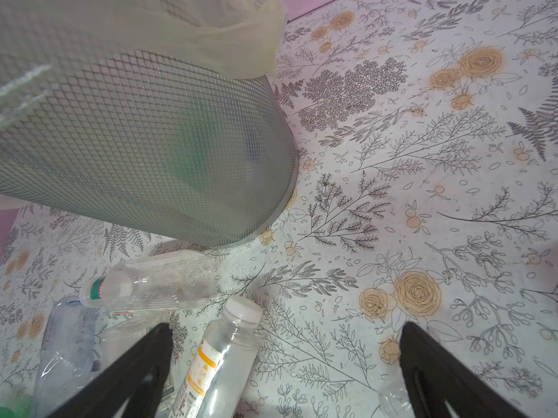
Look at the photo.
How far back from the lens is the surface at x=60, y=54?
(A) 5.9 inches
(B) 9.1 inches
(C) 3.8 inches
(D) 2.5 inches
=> C
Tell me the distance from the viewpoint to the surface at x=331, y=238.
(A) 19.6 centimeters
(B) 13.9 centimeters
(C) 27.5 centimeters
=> C
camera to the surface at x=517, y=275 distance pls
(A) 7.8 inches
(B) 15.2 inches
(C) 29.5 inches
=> A
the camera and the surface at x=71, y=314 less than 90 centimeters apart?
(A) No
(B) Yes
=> B
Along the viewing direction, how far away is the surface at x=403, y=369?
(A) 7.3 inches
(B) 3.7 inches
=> B
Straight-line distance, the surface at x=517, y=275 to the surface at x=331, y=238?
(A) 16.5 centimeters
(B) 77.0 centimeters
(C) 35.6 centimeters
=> A
